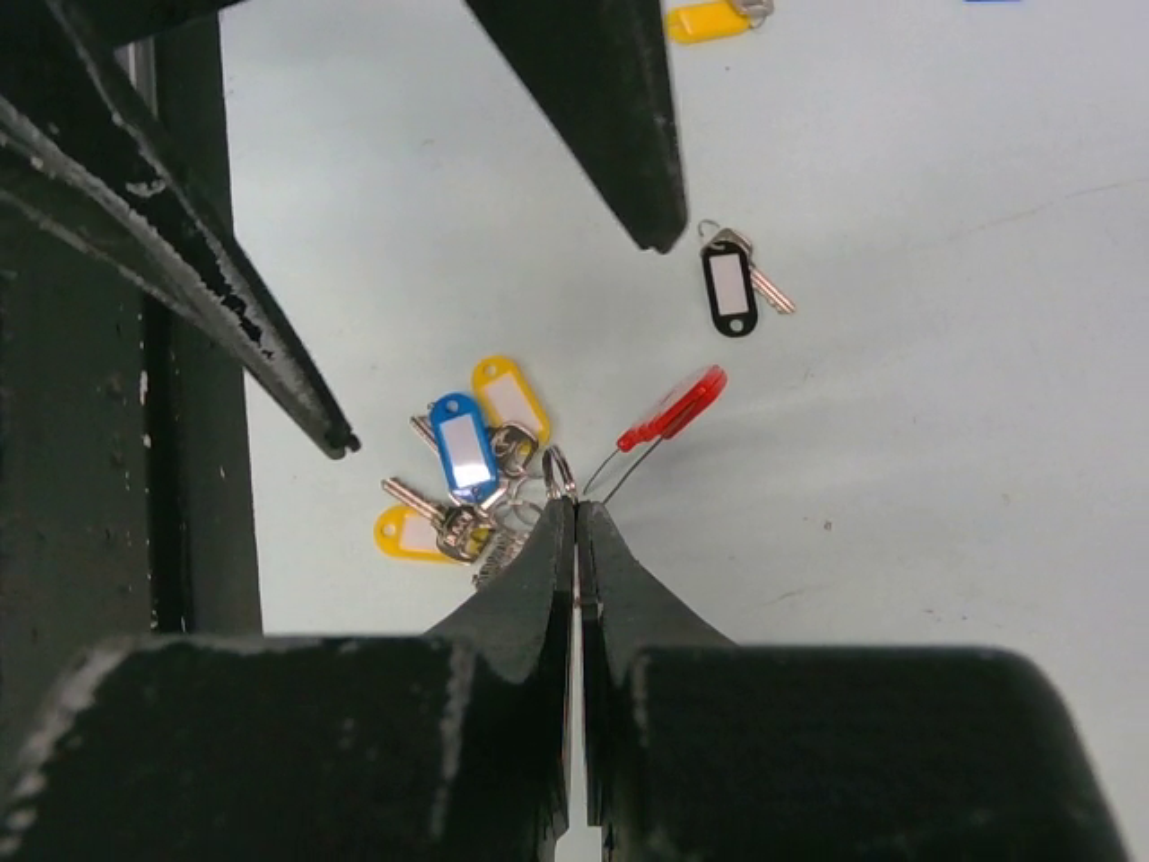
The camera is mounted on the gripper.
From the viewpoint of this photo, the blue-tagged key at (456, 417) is 31.1 centimetres away.
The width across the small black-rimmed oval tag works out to 2.2 centimetres.
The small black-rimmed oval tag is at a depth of 33.6 centimetres.
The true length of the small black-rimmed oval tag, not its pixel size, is 4.8 centimetres.
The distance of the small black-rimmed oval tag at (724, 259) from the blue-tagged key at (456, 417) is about 14.7 centimetres.
